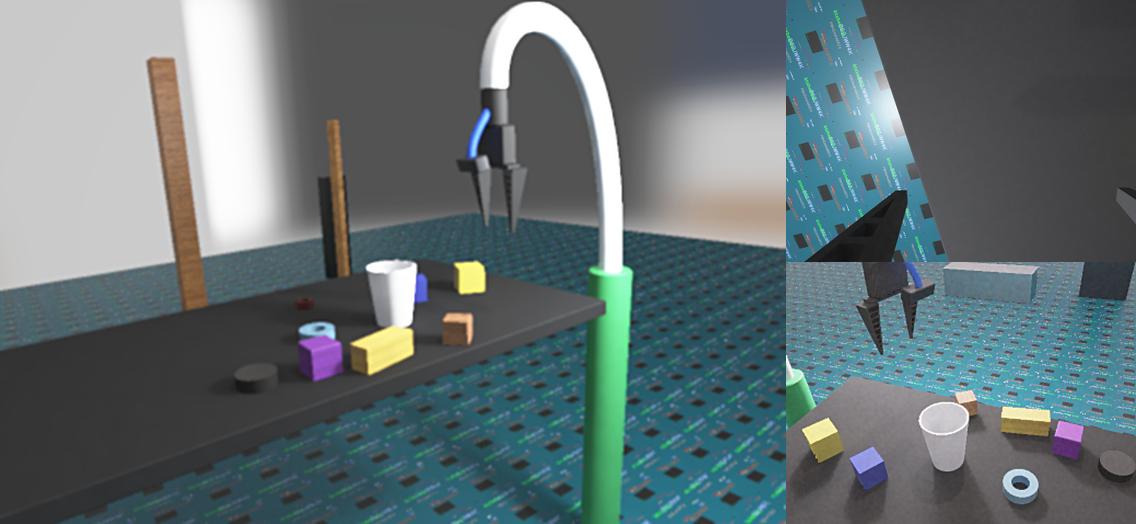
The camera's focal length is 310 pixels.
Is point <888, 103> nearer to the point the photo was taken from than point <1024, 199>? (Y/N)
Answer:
N
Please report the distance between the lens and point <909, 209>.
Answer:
About 1.103 m
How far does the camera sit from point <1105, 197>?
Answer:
About 0.304 m
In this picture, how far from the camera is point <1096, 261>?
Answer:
About 0.326 m
